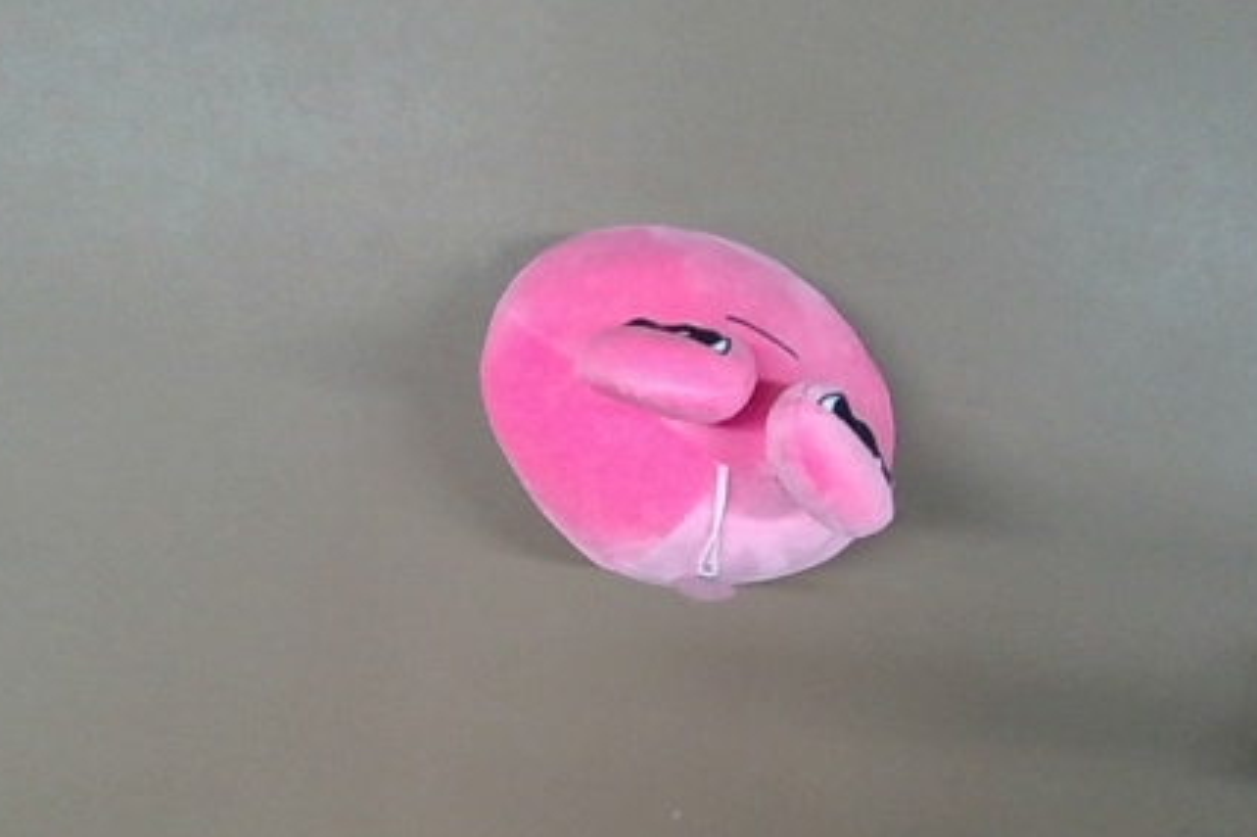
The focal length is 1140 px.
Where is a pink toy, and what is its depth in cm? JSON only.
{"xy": [691, 412], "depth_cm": 38.6}
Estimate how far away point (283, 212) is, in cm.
55.6
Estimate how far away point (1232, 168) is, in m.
0.525
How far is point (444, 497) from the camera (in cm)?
58.4
